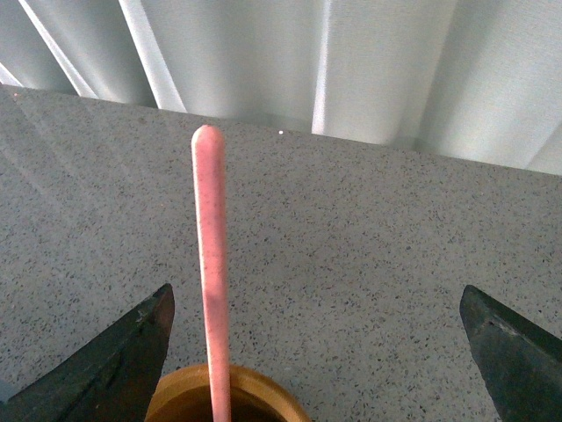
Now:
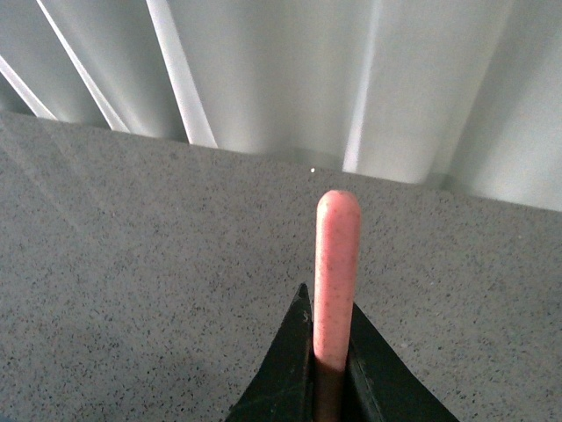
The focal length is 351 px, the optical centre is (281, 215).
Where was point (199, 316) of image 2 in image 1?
[161, 272]
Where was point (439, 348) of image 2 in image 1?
[396, 297]
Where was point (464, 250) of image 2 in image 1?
[426, 205]
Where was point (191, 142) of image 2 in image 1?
[160, 107]
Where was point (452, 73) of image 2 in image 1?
[411, 22]
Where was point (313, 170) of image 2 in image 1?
[281, 132]
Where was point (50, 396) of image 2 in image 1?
[8, 350]
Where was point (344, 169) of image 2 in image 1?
[313, 131]
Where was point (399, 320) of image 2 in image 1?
[359, 272]
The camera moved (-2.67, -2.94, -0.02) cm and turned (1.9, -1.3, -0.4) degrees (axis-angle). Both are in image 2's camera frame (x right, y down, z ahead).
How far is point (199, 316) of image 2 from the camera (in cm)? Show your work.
In image 1: (161, 272)
Lens distortion: small
Corrected for the turn = (161, 272) rotated by (-1.9, 1.3, 0.4) degrees = (169, 283)
Shift in y = 283 − 316 = -33 px
Pixels from centre = 283 − 215 = 68 px
Depth = (focal length × move down − pixels from centre × move ahead) ÷ shift = (351 × (-2.94) − 68 × (-0.02)) ÷ (-33) = (-1031.94 − (-1.36)) ÷ (-33) = -1030.58 ÷ (-33) = 31.2 cm
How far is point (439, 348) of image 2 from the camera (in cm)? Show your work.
In image 1: (396, 297)
Lens distortion: small
Corrected for the turn = (396, 297) rotated by (-1.9, 1.3, 0.4) degrees = (405, 311)
Shift in y = 311 − 348 = -37 px
Pixels from centre = 311 − 215 = 96 px
Depth = (focal length × move down − pixels from centre × move ahead) ÷ shift = (351 × (-2.94) − 96 × (-0.02)) ÷ (-37) = (-1031.94 − (-1.92)) ÷ (-37) = -1030.02 ÷ (-37) = 27.8 cm
